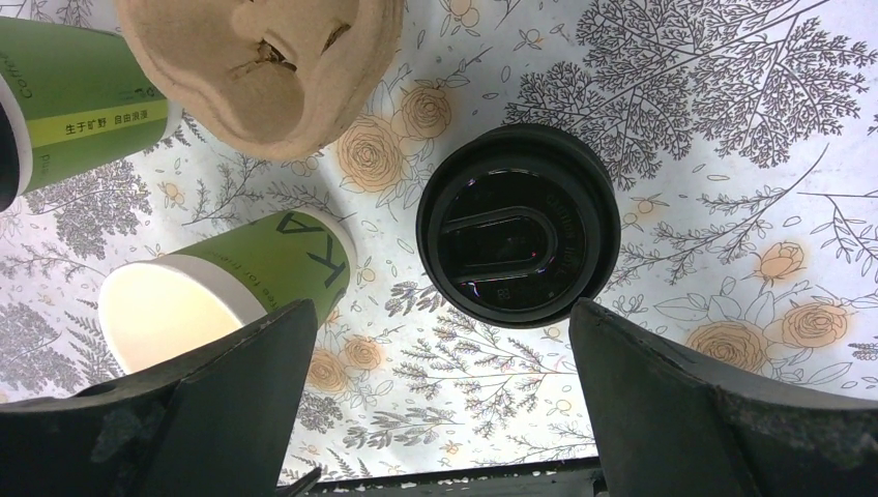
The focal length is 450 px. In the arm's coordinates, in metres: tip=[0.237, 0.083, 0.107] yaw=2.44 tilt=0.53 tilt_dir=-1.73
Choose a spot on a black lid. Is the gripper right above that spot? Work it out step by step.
Black lid: at (520, 230)
Where the gripper would land: (476, 248)
Gap right in the picture: about 0.019 m
Gap up in the picture: about 0.010 m
Picture right, in the arm's axes = (cos(yaw), sin(yaw)) = (cos(2.44), sin(2.44)) = (-0.764, 0.645)
Picture up, in the arm's axes = (-sin(yaw), cos(yaw)) = (-0.645, -0.764)
Move = gap right * picture right + gap up * picture up = 0.019 * (-0.764, 0.645) + 0.010 * (-0.645, -0.764) = (-0.021, 0.005) m
New position = tip + move = (0.237, 0.083) + (-0.021, 0.005) = (0.216, 0.088) m
Length of the move = sqrt((-0.021)^2 + 0.005^2) = 0.022 m
Lined up (within 0.02 m)? 0.022 >= 0.02, so no
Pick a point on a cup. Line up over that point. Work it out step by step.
Cup: at (178, 299)
Where the gripper would land: (476, 248)
Gap right in the picture: about -0.111 m
Gap up in the picture: about -0.013 m
Picture right, in the arm's axes = (cos(yaw), sin(yaw)) = (cos(2.44), sin(2.44)) = (-0.764, 0.645)
Picture up, in the arm's axes = (-sin(yaw), cos(yaw)) = (-0.645, -0.764)
Move = gap right * picture right + gap up * picture up = -0.111 * (-0.764, 0.645) + (-0.013) * (-0.645, -0.764) = (0.093, -0.062) m
New position = tip + move = (0.237, 0.083) + (0.093, -0.062) = (0.330, 0.021) m
Length of the move = sqrt(0.093^2 + (-0.062)^2) = 0.112 m
Lined up before moving (within 0.02 m)? 0.112 >= 0.02, so no
